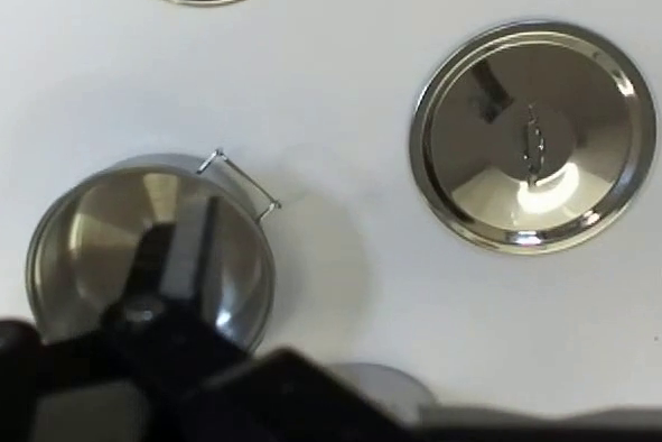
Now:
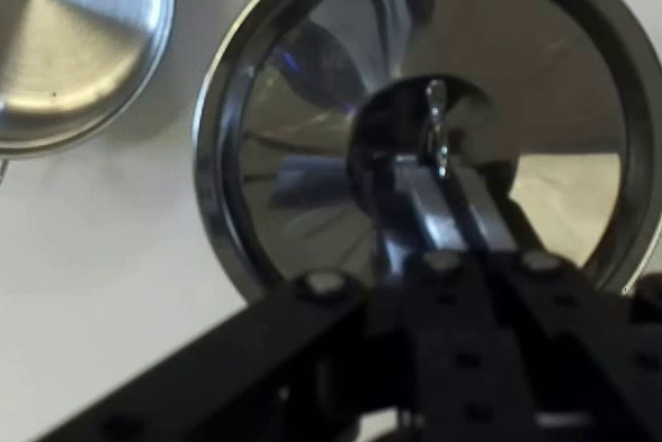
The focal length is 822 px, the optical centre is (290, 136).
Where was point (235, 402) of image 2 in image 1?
on the gripper
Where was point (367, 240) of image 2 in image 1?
out of view
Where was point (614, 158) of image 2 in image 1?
out of view
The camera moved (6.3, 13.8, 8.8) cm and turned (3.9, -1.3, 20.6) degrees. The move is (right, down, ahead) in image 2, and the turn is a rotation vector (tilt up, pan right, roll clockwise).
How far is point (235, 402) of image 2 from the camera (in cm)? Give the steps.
In image 1: it moves with the camera, so can't triangulate
Depth by eye ~ 9.6 cm
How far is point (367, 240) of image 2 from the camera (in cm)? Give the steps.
In image 1: out of view, so can't triangulate
Depth by eye ~ 18.4 cm
